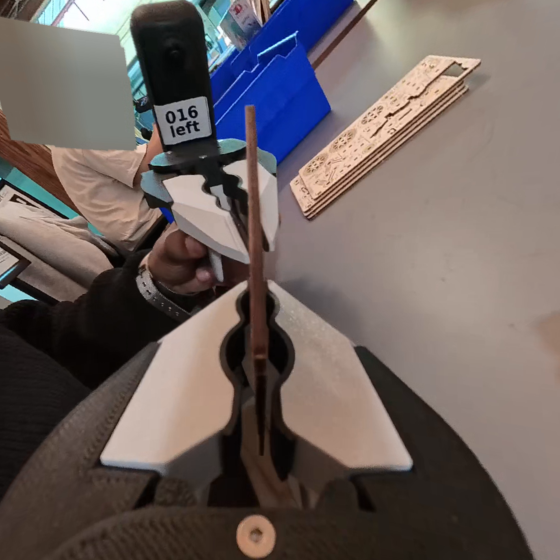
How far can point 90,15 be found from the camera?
17.041 ft

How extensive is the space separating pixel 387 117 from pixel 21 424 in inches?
16.00

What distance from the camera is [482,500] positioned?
57mm

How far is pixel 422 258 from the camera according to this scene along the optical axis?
0.706 feet

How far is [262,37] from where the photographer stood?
0.809 metres

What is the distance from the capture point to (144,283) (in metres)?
0.311

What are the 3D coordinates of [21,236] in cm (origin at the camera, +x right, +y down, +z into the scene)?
(-74.8, -11.9, 91.0)

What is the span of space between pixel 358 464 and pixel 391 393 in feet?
0.073

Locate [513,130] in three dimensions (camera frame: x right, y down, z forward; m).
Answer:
(0.151, -0.095, 0.236)

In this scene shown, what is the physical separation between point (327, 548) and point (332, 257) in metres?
0.242

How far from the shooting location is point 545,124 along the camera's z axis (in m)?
0.221

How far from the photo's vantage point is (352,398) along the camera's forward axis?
3.03 inches

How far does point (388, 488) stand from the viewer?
5.8 centimetres

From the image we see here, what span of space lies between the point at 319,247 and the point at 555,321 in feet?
0.596

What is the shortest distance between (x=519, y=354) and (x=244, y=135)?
421 mm

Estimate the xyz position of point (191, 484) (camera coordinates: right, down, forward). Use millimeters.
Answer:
(-19, 44, 64)

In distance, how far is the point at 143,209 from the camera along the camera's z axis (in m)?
1.142
